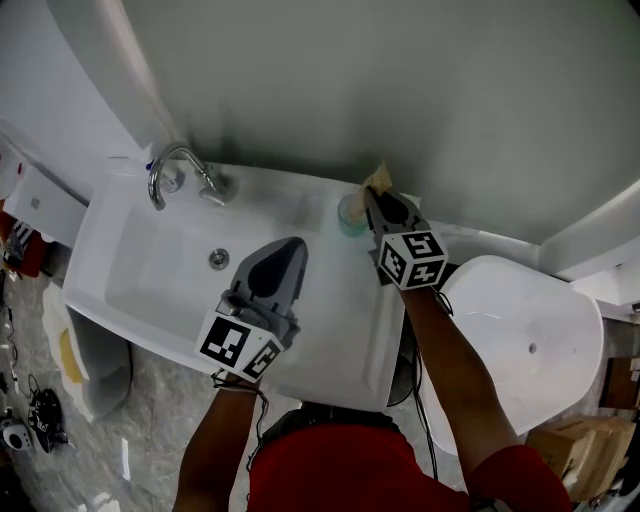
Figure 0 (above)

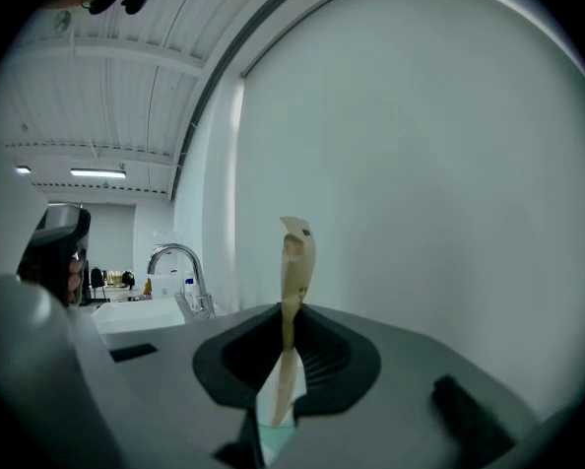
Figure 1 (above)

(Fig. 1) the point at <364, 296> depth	0.29 m
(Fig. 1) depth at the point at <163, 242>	1.21 m
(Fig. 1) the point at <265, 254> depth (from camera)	0.54 m
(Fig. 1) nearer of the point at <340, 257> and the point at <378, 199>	The point at <378, 199>
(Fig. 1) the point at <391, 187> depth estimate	0.26 m
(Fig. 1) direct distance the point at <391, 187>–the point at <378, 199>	0.04 m
